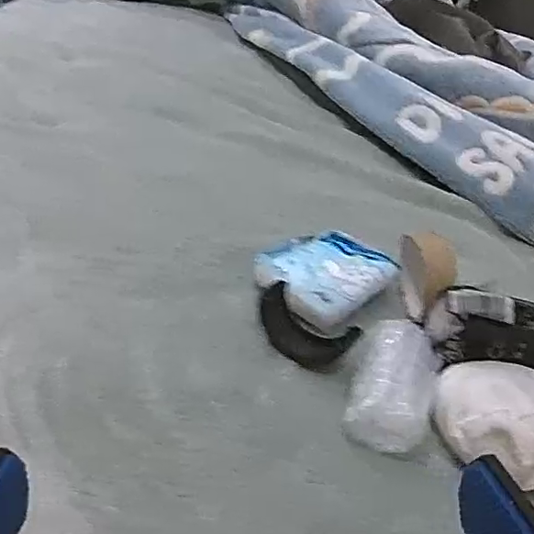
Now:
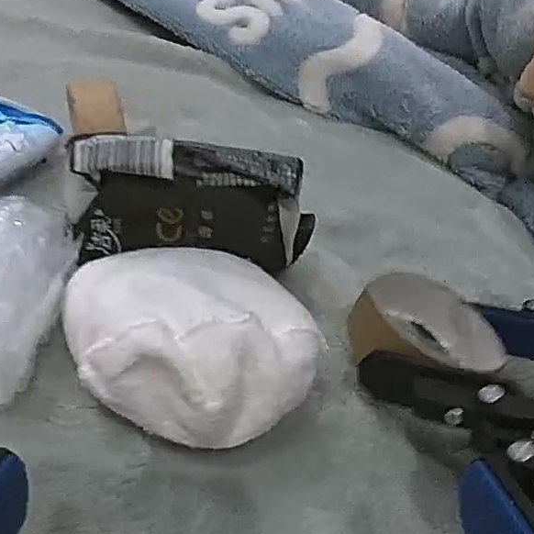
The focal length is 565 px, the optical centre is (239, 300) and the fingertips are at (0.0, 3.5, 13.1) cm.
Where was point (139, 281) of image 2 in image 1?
[494, 384]
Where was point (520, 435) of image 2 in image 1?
out of view
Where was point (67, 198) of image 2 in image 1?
[431, 323]
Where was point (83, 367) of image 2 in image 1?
[453, 431]
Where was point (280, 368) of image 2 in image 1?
out of view
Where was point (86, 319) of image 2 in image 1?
[457, 402]
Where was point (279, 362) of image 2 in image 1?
out of view
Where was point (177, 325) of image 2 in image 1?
[514, 412]
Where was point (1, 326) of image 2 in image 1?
[415, 404]
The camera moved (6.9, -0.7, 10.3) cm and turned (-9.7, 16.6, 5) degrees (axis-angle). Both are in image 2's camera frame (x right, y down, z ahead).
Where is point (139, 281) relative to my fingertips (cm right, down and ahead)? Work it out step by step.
Match in image 1: (494, 384)
Lens distortion: too large to triangulate
Estimated depth ≈ 15.3 cm
Right of the camera = (x − centre x) × depth ÷ focal length = (139 − 239) × 15.3 ÷ 565 = -2.7 cm
Down from the camera = (y − centre y) × depth ÷ focal length = (281 − 300) × 15.3 ÷ 565 = -0.5 cm
Offset = (right, down, depth) − fingertips = (-2.7, -0.5, 15.3) − (0.0, 3.5, 13.1) = (-2.7, -4.0, 2.2) cm
Between the fingers? no
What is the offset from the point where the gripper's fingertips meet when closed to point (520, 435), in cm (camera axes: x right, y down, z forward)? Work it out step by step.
Match in image 1: out of view, so can't triangulate
Estimated depth ≈ 13.5 cm
Right of the camera ≈ 7.5 cm
Down from the camera ≈ 3.6 cm
Offset = (right, down, depth) − fingertips = (7.5, 3.6, 13.5) − (0.0, 3.5, 13.1) = (7.5, 0.1, 0.4) cm
Between the fingers? no
